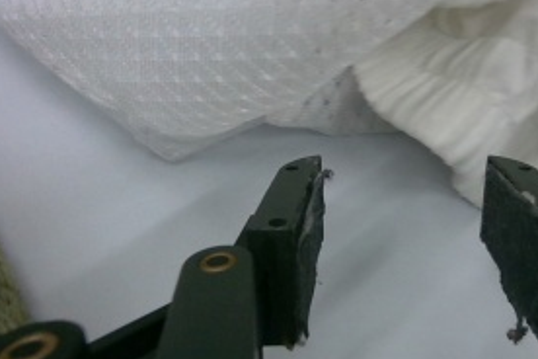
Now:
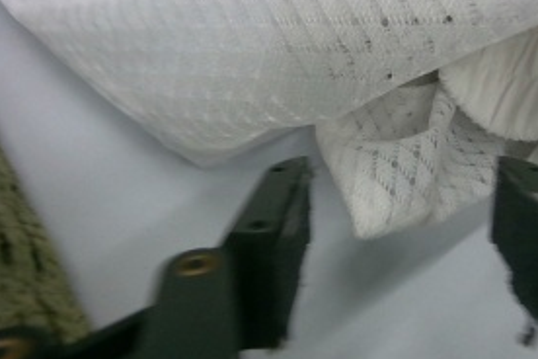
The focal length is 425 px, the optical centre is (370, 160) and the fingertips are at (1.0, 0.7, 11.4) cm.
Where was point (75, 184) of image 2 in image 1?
[36, 195]
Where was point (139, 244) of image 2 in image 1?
[105, 256]
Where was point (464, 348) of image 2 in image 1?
[454, 345]
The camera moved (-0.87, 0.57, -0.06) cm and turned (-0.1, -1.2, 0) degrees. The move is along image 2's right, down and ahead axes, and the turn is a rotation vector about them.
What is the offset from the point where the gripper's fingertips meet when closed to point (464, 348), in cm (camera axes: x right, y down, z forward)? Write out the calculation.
In image 1: (454, 345)
Lens distortion: small
Without the rotation = (454, 345) rotated by (0.1, 1.2, 0) degrees = (463, 345)
Parallax in y = 345 - 348 = -3 px, too small to triangulate
Estimated depth: about 12.9 cm
Right of the camera = (x - centre x) * depth / focal length = (464 - 370) * 12.9 / 425 = 2.9 cm
Down from the camera = (y - centre y) * depth / focal length = (348 - 160) * 12.9 / 425 = 5.7 cm
Offset = (right, down, depth) - fingertips = (2.9, 5.7, 12.9) - (1.0, 0.7, 11.4) = (1.9, 5.0, 1.5) cm
Between the fingers? no
